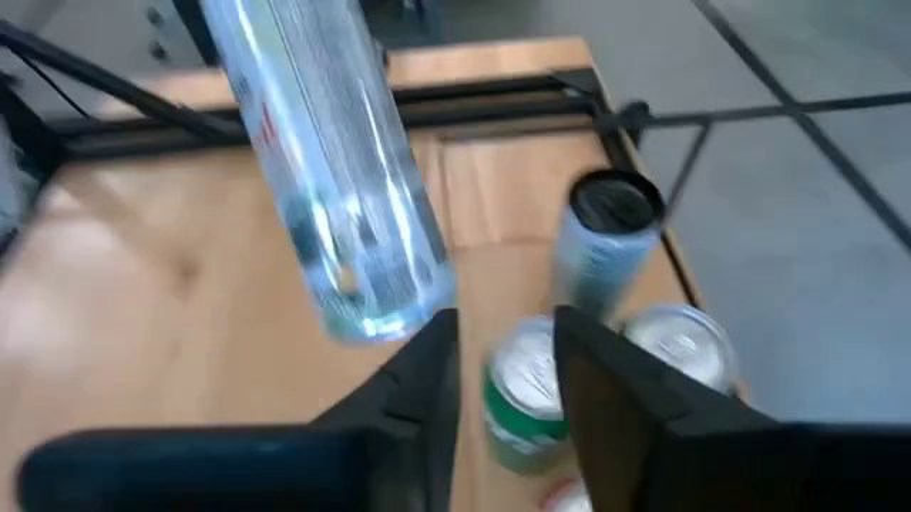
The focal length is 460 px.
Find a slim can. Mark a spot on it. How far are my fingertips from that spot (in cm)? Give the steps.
Where the fingertips would meet: at (500, 335), depth ≈ 10.9 cm
Slim can: at (612, 219), depth ≈ 26.3 cm
Ahead = object depth - fingertip depth = 26.3 - 10.9 = 15.4 cm
Right of the fingertips ≈ 7.9 cm
Down from the fingertips ≈ -4.0 cm
Straight-line distance = sqrt(ahead^2 + right^2 + down^2) = sqrt(15.4^2 + 7.9^2 + (-4.0)^2) = 17.8 cm
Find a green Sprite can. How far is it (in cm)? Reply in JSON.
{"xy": [523, 410], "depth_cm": 23.7}
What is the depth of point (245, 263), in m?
0.508
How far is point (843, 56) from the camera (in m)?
2.272
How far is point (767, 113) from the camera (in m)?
1.973
